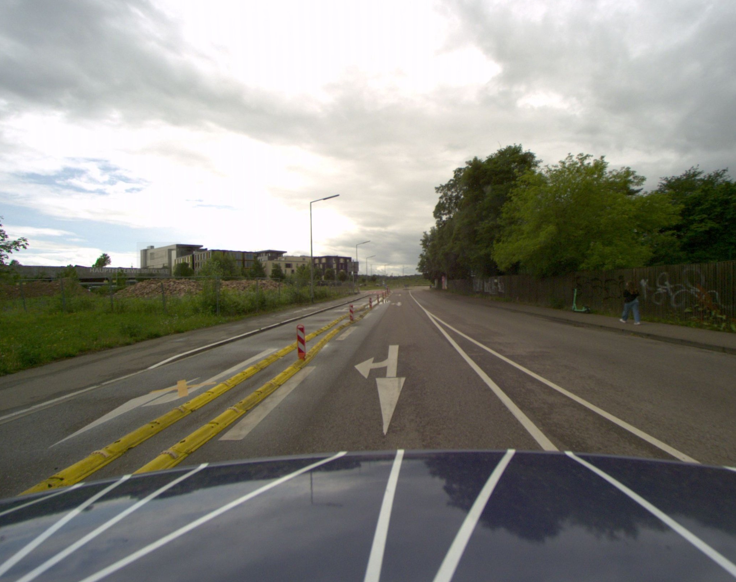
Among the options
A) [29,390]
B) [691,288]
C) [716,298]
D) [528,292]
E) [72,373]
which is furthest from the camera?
[528,292]

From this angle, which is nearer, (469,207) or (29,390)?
(29,390)

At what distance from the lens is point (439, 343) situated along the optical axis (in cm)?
884

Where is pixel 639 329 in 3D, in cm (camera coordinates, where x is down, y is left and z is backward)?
(130, -913, -1007)

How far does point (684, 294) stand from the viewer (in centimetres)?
996

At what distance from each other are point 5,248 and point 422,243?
58720mm

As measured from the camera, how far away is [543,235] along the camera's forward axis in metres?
14.4

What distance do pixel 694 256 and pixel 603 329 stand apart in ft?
177

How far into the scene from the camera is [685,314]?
9.92m

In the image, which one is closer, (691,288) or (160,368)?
(160,368)

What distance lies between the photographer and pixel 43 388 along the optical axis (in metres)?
6.32

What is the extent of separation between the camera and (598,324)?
1169cm

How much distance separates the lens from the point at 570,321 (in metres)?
12.6

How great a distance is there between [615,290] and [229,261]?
69.3 m

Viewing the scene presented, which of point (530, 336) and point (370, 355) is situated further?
point (530, 336)

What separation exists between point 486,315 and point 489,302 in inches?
352

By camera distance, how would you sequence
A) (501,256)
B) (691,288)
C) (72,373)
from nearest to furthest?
(72,373)
(691,288)
(501,256)

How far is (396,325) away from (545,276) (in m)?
11.4

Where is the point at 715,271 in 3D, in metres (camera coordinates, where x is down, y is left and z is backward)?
(-0.59, -10.64, -8.90)

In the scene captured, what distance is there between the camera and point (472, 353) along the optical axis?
7411 millimetres

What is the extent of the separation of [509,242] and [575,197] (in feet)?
15.3

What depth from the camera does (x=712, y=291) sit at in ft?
29.5

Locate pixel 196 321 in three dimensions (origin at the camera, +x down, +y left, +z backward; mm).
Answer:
(1144, 6296, -13038)
